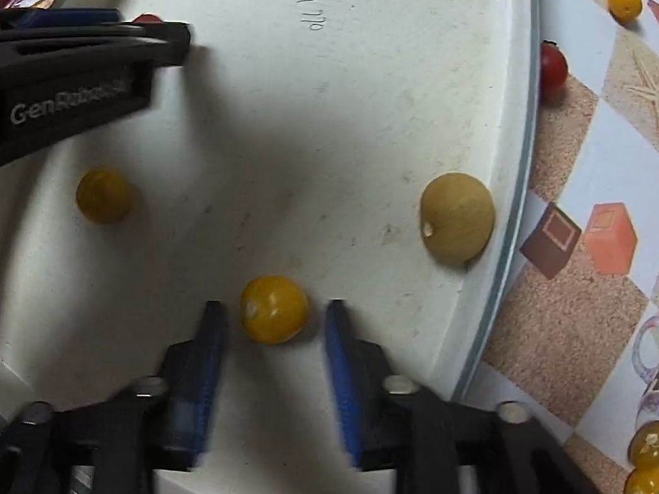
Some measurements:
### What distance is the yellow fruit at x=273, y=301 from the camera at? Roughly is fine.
5 in, roughly.

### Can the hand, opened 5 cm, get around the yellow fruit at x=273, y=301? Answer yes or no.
yes

